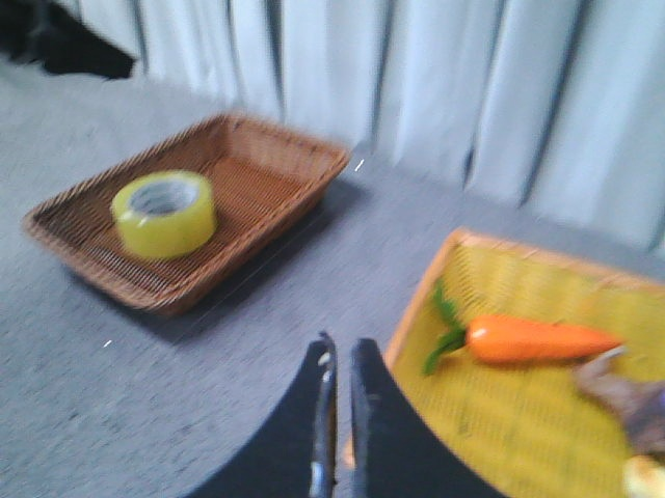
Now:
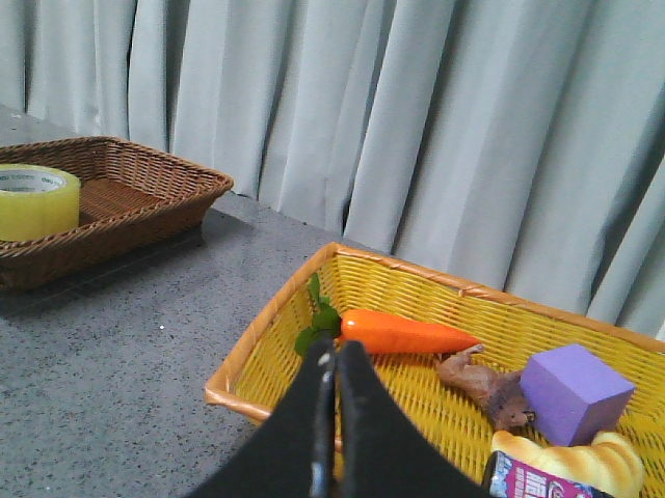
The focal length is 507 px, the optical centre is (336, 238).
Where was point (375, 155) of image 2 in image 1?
[501, 104]
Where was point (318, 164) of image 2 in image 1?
[436, 117]
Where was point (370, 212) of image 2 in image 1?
[498, 163]
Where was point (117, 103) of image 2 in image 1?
[227, 61]
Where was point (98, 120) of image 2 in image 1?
[212, 77]
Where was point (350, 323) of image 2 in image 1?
[477, 333]
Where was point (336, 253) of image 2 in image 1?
[461, 246]
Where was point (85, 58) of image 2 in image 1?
[189, 16]
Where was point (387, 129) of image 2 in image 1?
[513, 74]
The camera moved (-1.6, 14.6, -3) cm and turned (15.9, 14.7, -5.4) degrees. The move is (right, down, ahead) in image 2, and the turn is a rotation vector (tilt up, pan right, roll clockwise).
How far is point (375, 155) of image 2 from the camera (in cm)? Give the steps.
In image 1: (501, 104)
Lens distortion: small
Without the rotation = (501, 104) rotated by (-15.9, -14.7, 5.4) degrees = (367, 260)
Shift in y = 260 − 155 = 105 px
Pixels from centre = 260 − 238 = 22 px
Depth = (focal length × move down − pixels from centre × move ahead) / shift = (507 × 14.6 − 22 × (-3)) / 105 = (7402.2 − (-66)) / 105 = 7468.2 / 105 = 71.1 cm
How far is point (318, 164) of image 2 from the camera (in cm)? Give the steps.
In image 1: (436, 117)
Lens distortion: small
Without the rotation = (436, 117) rotated by (-15.9, -14.7, 5.4) degrees = (307, 265)
Shift in y = 265 − 164 = 101 px
Pixels from centre = 265 − 238 = 27 px
Depth = (focal length × move down − pixels from centre × move ahead) / shift = (507 × 14.6 − 27 × (-3)) / 101 = (7402.2 − (-81)) / 101 = 7483.2 / 101 = 74.1 cm
